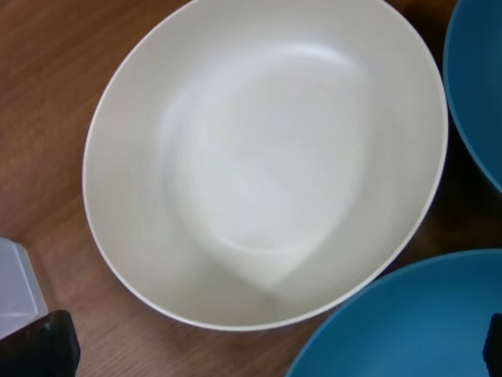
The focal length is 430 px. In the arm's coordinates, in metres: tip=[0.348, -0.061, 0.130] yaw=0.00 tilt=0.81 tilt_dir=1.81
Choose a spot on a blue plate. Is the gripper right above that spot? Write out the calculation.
Blue plate: pixel (391, 360)
Where the gripper would land: (350, 333)
Gap right in the picture: about 0.017 m
Gap up in the picture: about -0.012 m
Picture right, in the arm's axes = (cos(yaw), sin(yaw)) = (cos(0.00), sin(0.00)) = (1.000, 0.000)
Picture up, in the arm's axes = (-sin(yaw), cos(yaw)) = (0.000, 1.000)
Move = gap right * picture right + gap up * picture up = 0.017 * (1.000, 0.000) + (-0.012) * (0.000, 1.000) = (0.017, -0.012) m
New position = tip + move = (0.348, -0.061) + (0.017, -0.012) = (0.365, -0.073) m
Distance to move = sqrt(0.017^2 + (-0.012)^2) = 0.021 m
Lined up (within 0.02 m)? 0.021 >= 0.02, so no
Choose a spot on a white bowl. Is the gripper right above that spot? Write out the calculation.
White bowl: pixel (268, 133)
Where the gripper would land: (350, 333)
Gap right in the picture: about -0.053 m
Gap up in the picture: about 0.121 m
Picture right, in the arm's axes = (cos(yaw), sin(yaw)) = (cos(0.00), sin(0.00)) = (1.000, 0.000)
Picture up, in the arm's axes = (-sin(yaw), cos(yaw)) = (0.000, 1.000)
Move = gap right * picture right + gap up * picture up = -0.053 * (1.000, 0.000) + 0.121 * (0.000, 1.000) = (-0.053, 0.121) m
New position = tip + move = (0.348, -0.061) + (-0.053, 0.121) = (0.295, 0.060) m
Distance to move = sqrt((-0.053)^2 + 0.121^2) = 0.132 m
Lined up (within 0.02 m)? 0.132 >= 0.02, so no
